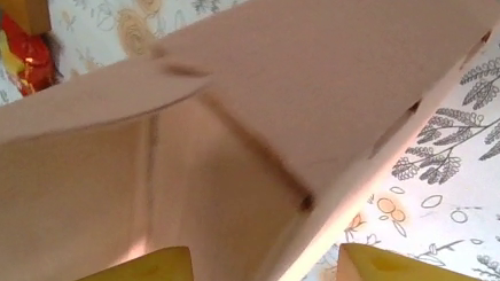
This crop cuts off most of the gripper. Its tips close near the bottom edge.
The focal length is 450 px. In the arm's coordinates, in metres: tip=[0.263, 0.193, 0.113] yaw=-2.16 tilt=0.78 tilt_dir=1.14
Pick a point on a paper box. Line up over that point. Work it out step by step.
Paper box: pixel (235, 147)
Spot straight below the gripper: (265, 268)
Offset right in the image ≈ -0.003 m
Offset up in the image ≈ 0.032 m
Image right, in the arm's axes = (cos(yaw), sin(yaw)) = (cos(-2.16), sin(-2.16)) = (-0.556, -0.831)
Image up, in the arm's axes = (-sin(yaw), cos(yaw)) = (0.831, -0.556)
Move = offset right × image right + offset up × image up = -0.003 × (-0.556, -0.831) + 0.032 × (0.831, -0.556) = (0.028, -0.015) m
Target = tip + move = (0.263, 0.193) + (0.028, -0.015) = (0.291, 0.178) m
Length of the move = √(0.028² + (-0.015)²) = 0.032 m
Lined up before moving (within 0.02 m)? 0.032 ≥ 0.02, so no
